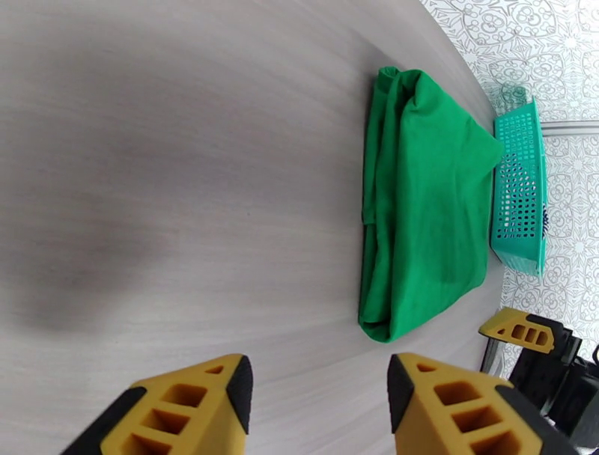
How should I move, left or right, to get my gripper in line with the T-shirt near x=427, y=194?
right

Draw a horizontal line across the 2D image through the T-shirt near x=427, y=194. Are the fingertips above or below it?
below

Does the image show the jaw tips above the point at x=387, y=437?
yes

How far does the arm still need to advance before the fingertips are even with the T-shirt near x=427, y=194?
~0.176 m

